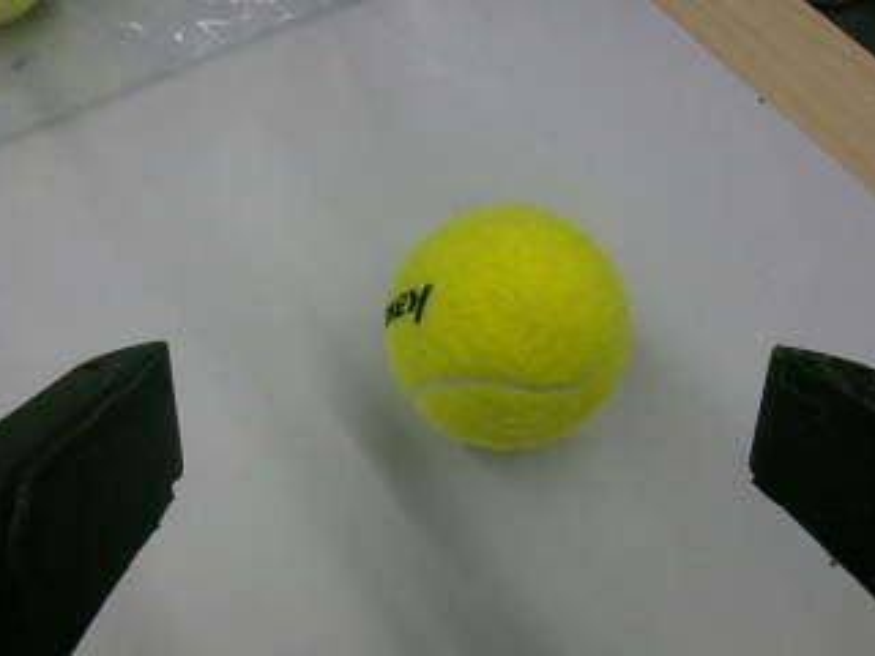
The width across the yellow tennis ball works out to 5.9 cm.
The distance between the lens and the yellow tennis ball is 12.9 cm.
